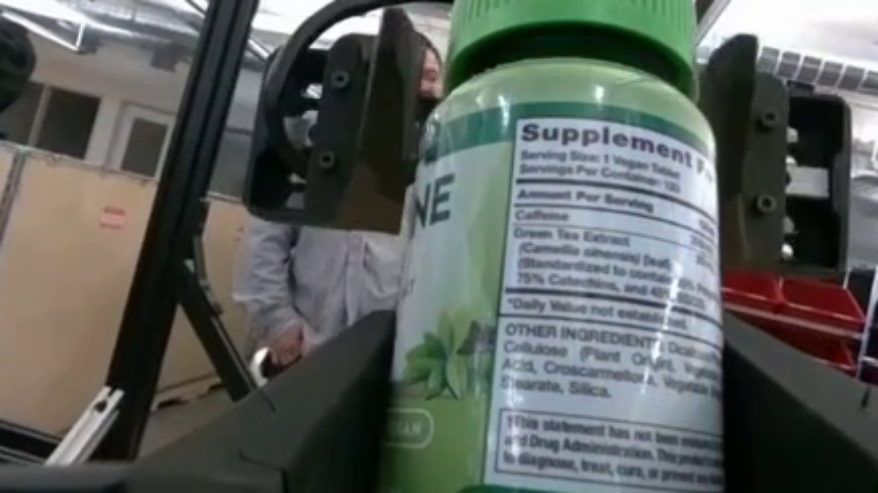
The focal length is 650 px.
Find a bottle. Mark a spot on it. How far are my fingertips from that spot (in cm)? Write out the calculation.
Where the fingertips would meet: pixel (533, 330), depth: about 10.9 cm
Bottle: pixel (550, 475), depth: about 6.9 cm
Ahead = object depth - fingertip depth = 6.9 - 10.9 = -4.0 cm
Right of the fingertips: about -0.2 cm
Down from the fingertips: about 0.9 cm
Straight-line distance = sqrt(ahead^2 + right^2 + down^2) = sqrt((-4.0)^2 + (-0.2)^2 + 0.9^2) = 4.1 cm
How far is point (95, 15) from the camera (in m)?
4.368
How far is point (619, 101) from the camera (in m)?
0.085
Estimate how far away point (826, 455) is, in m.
0.066
